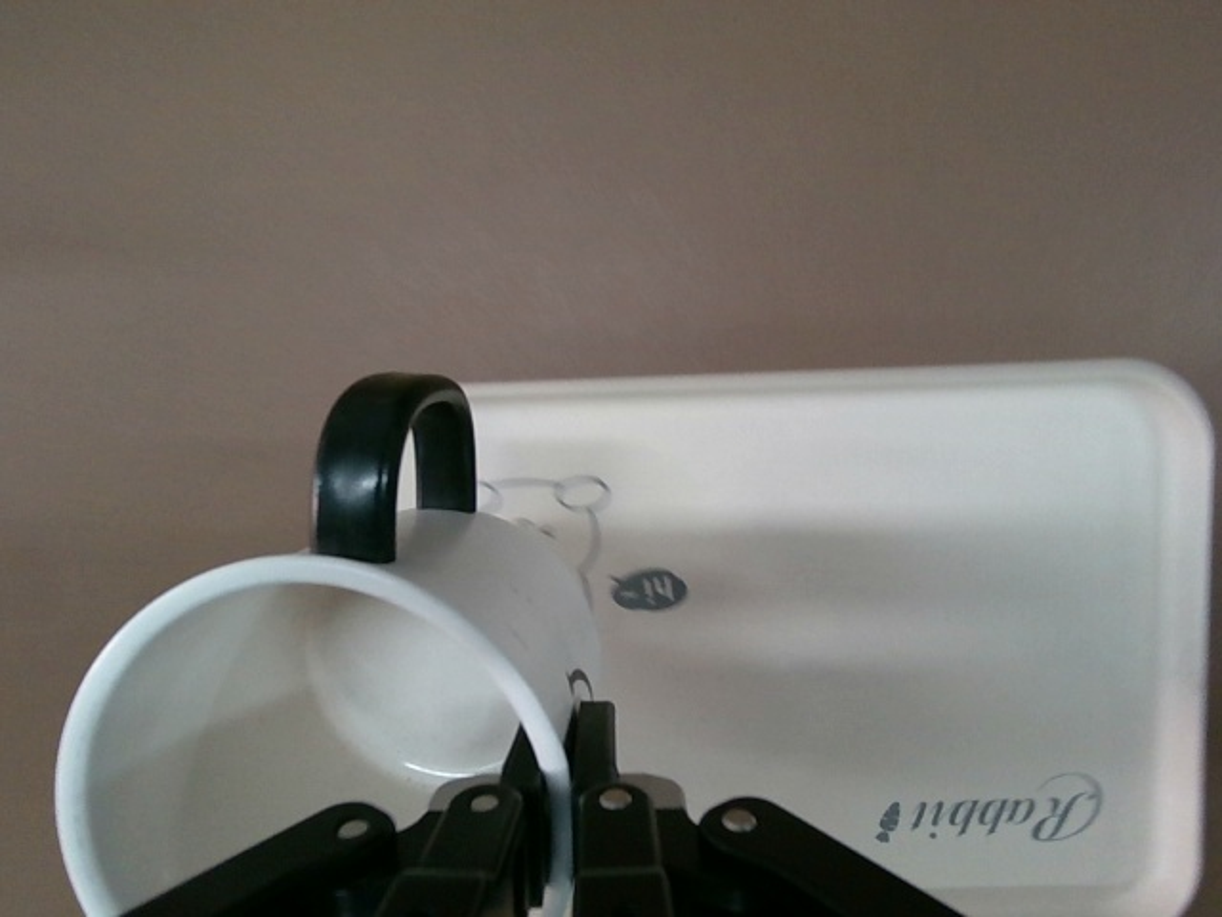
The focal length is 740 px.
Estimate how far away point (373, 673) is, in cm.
19.1
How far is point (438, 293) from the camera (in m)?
0.275
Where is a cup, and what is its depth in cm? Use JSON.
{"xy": [371, 667], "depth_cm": 19.1}
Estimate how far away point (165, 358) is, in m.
0.279
